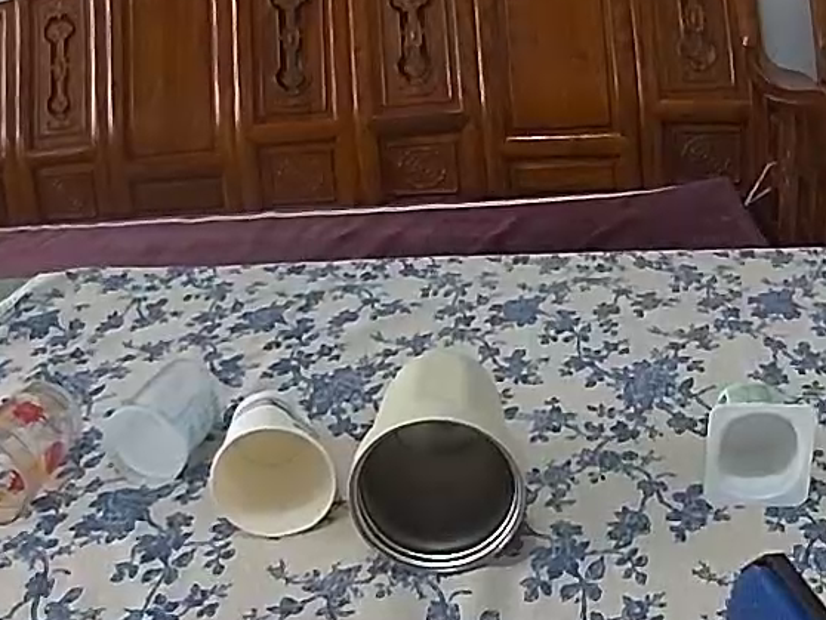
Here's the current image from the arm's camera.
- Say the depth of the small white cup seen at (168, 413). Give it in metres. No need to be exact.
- approx. 0.59 metres
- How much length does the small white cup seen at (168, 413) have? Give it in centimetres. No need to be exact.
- approx. 9 centimetres
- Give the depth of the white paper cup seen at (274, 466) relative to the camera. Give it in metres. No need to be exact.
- approx. 0.52 metres
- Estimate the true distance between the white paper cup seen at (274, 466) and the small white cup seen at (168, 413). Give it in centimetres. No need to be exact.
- approx. 11 centimetres
